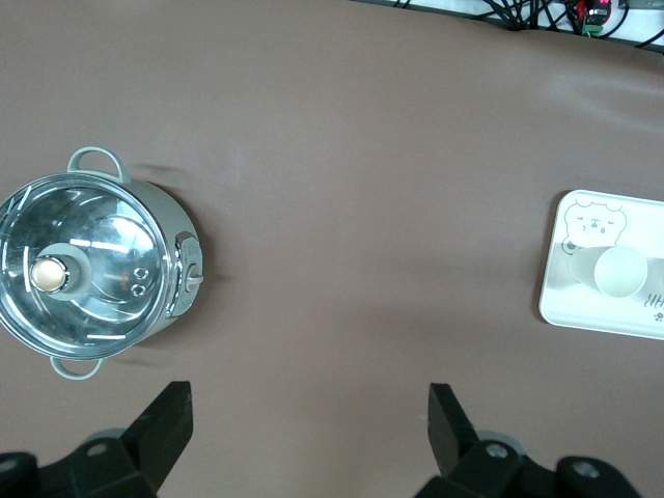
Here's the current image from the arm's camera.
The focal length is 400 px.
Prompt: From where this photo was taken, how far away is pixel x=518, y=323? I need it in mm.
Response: 660 mm

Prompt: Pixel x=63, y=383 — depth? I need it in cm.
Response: 66.0 cm

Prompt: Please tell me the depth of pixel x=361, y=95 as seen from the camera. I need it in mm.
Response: 624 mm

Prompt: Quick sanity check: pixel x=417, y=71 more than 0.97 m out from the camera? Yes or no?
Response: no

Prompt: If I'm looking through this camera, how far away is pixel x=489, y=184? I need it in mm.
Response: 639 mm

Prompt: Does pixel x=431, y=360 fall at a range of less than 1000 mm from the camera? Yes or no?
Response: yes

